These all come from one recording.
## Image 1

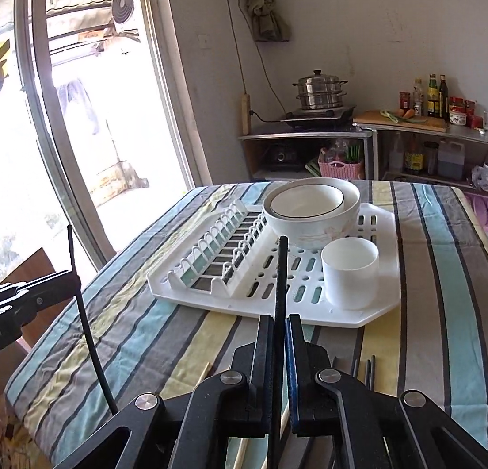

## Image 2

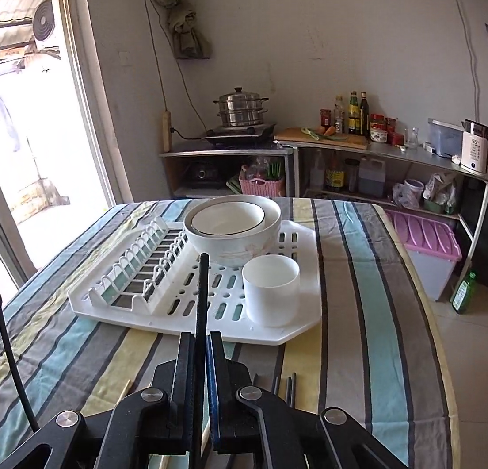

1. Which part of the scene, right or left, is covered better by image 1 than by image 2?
Left.
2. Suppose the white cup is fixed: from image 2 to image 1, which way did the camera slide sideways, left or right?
Left.
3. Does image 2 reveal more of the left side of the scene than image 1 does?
No.
